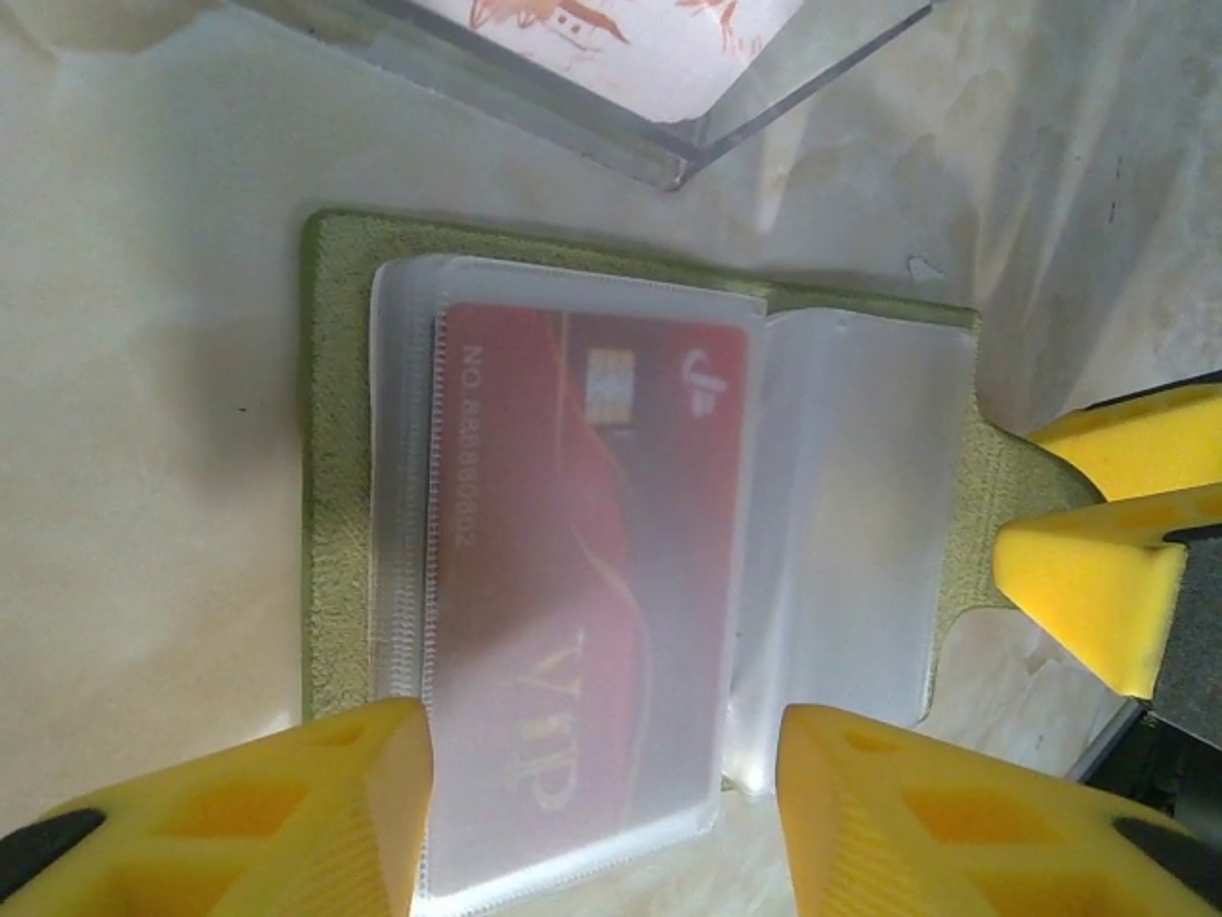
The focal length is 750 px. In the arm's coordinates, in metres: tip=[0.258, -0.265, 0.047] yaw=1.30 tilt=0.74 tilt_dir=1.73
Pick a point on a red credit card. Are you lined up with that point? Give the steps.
Red credit card: pixel (575, 554)
Going straight down, the gripper lands at: (512, 680)
Gap right in the image ≈ 0.011 m
Gap up in the image ≈ 0.018 m
Image right, in the arm's axes = (cos(yaw), sin(yaw)) = (cos(1.30), sin(1.30)) = (0.267, 0.964)
Image up, in the arm's axes = (-sin(yaw), cos(yaw)) = (-0.964, 0.267)
Move = gap right × image right + gap up × image up = 0.011 × (0.267, 0.964) + 0.018 × (-0.964, 0.267) = (-0.014, 0.015) m
Target = tip + move = (0.258, -0.265) + (-0.014, 0.015) = (0.244, -0.250) m
Length of the move = √((-0.014)² + 0.015²) = 0.021 m
Lined up (within 0.02 m)? 0.021 ≥ 0.02, so no
